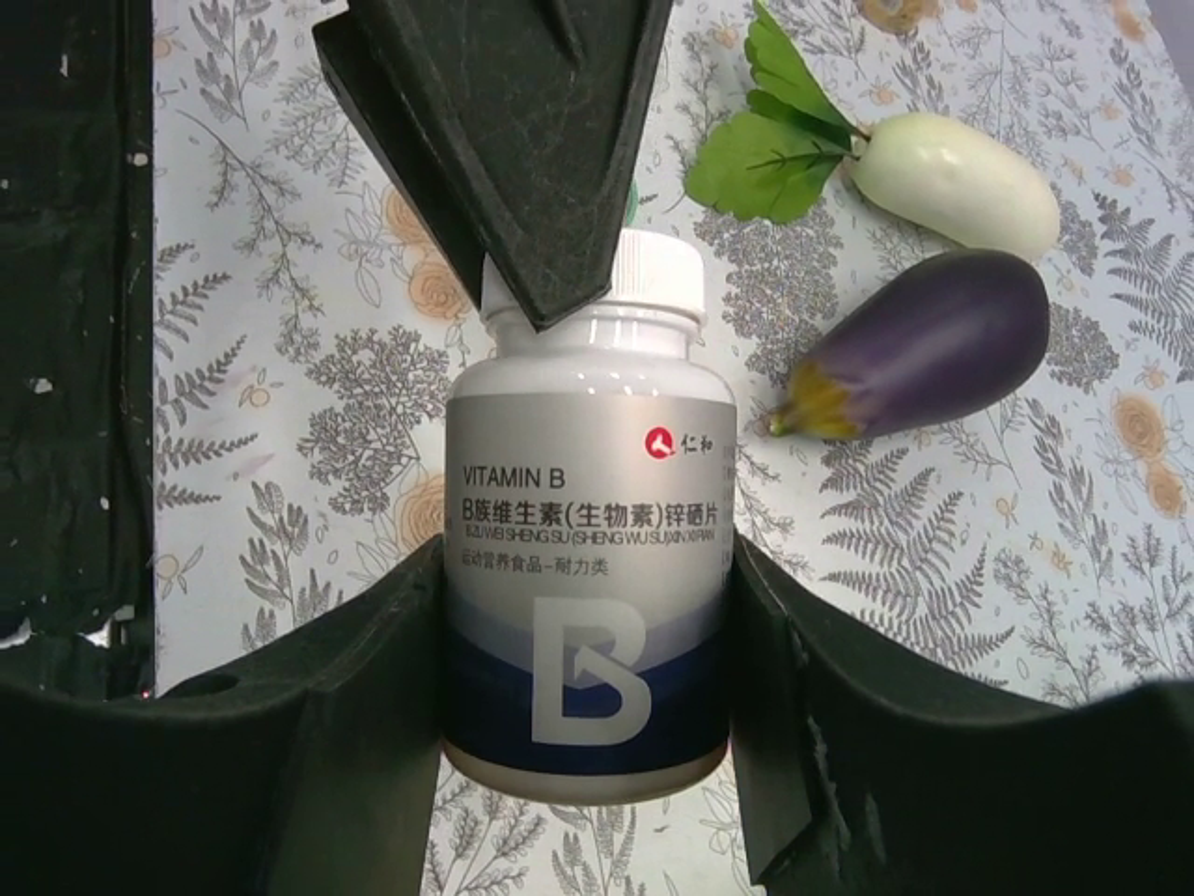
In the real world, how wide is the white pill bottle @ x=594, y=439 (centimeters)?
5 centimeters
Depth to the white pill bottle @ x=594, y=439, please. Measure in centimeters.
11 centimeters
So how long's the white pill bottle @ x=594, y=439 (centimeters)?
7 centimeters
